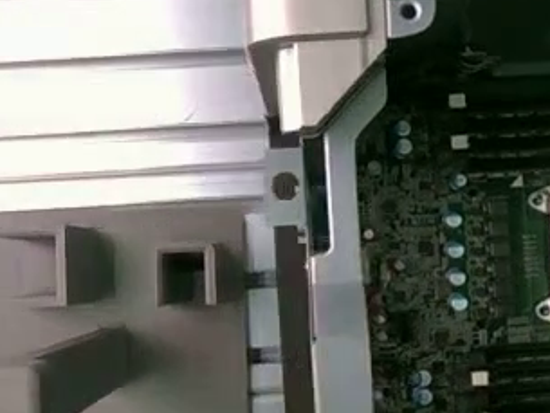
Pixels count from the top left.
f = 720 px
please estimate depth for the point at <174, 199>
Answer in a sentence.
Its depth is about 38.4 centimetres.
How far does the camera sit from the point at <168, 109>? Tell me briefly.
Close to 38.8 centimetres.
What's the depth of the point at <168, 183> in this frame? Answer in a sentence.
I'd say 38.5 centimetres.
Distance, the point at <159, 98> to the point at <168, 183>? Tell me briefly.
approx 4.5 centimetres
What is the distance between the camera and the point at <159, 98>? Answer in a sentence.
That's 38.8 centimetres.
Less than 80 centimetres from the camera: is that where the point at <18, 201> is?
Yes
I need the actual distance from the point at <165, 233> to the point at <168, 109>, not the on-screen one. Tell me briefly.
About 6.6 centimetres, straight-line.
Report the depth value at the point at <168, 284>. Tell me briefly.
Maybe 35.0 centimetres.
